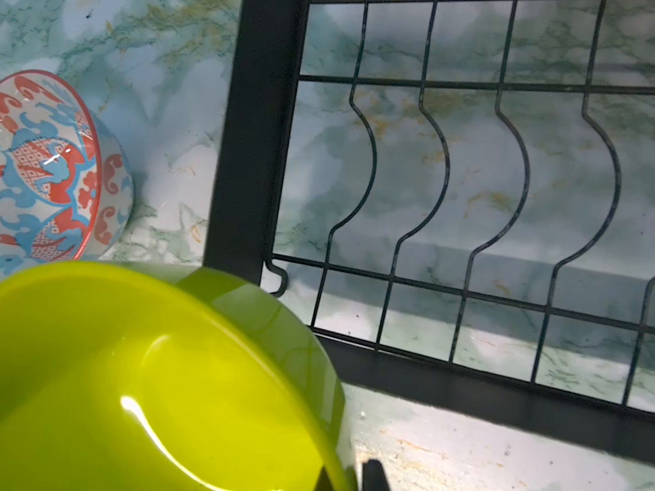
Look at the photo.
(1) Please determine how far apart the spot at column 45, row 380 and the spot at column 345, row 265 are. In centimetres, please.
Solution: about 14.5 centimetres
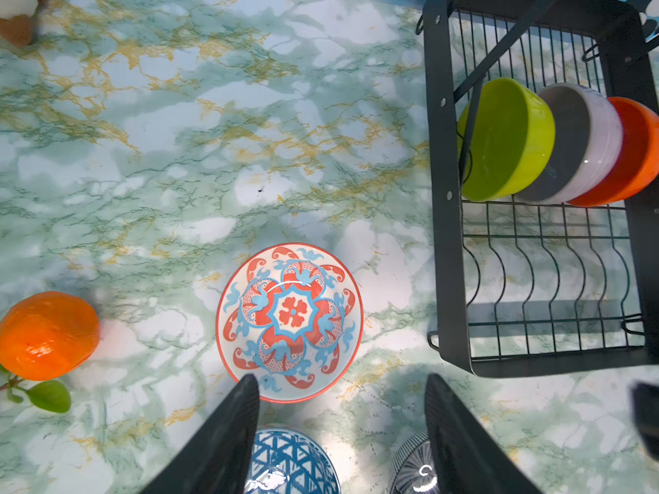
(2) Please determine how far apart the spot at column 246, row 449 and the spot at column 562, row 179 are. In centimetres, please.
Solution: about 32.5 centimetres
